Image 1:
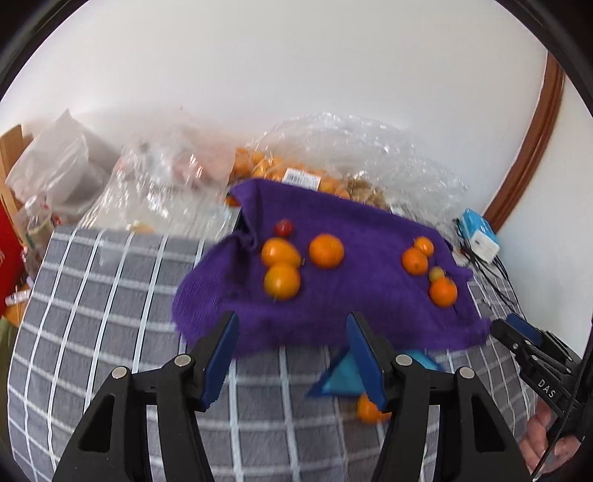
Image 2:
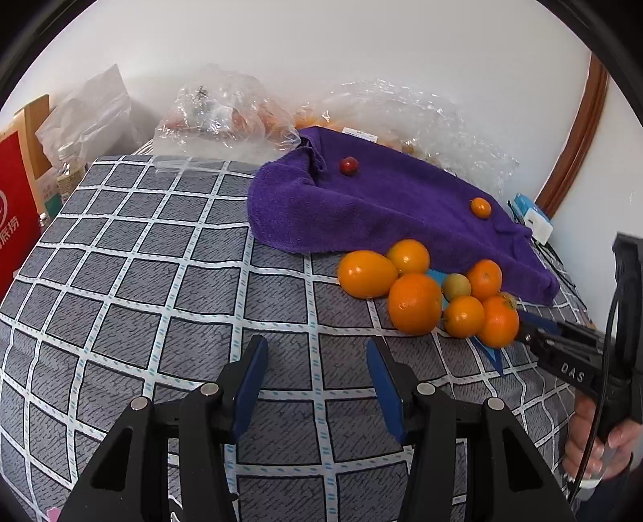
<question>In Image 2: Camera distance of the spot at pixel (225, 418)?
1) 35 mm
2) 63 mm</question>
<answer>2) 63 mm</answer>
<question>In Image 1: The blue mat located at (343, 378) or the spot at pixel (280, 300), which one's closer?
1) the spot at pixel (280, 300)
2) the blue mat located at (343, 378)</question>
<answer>2) the blue mat located at (343, 378)</answer>
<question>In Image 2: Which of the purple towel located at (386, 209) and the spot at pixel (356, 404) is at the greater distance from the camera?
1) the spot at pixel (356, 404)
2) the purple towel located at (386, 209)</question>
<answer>2) the purple towel located at (386, 209)</answer>
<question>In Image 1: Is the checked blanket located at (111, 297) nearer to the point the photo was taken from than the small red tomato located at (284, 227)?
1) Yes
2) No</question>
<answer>1) Yes</answer>
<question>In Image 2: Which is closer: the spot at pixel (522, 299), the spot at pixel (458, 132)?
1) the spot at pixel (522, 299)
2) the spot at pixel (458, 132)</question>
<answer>1) the spot at pixel (522, 299)</answer>
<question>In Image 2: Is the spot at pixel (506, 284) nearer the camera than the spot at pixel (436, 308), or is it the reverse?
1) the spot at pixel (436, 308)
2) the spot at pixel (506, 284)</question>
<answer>1) the spot at pixel (436, 308)</answer>
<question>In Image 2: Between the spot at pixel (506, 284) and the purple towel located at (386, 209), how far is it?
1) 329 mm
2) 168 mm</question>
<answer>2) 168 mm</answer>
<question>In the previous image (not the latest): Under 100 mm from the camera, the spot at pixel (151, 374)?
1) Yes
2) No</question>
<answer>1) Yes</answer>
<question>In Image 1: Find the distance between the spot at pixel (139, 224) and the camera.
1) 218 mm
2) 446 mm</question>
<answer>1) 218 mm</answer>
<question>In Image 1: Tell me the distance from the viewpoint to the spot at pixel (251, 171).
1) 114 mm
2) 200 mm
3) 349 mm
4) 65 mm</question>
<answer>3) 349 mm</answer>
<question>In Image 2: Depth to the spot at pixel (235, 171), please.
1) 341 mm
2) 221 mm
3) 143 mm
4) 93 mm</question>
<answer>2) 221 mm</answer>
